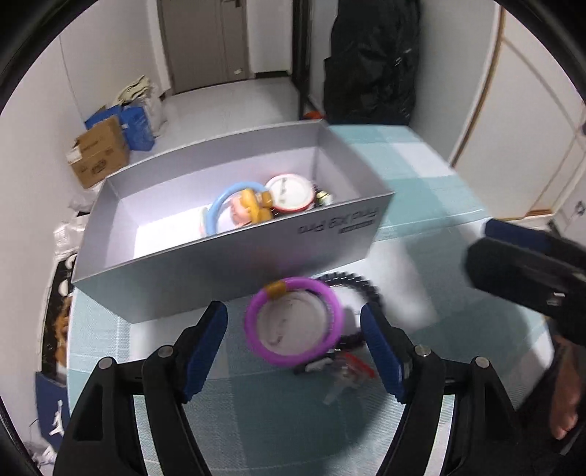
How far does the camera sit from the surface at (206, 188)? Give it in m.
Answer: 0.173 m
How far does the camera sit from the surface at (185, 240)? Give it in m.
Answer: 0.166 m
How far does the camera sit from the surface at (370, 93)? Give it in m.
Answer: 0.363 m
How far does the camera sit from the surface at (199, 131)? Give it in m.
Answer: 1.128 m
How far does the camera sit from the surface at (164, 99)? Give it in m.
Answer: 1.667 m
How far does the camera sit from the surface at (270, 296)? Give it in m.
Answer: 0.119 m
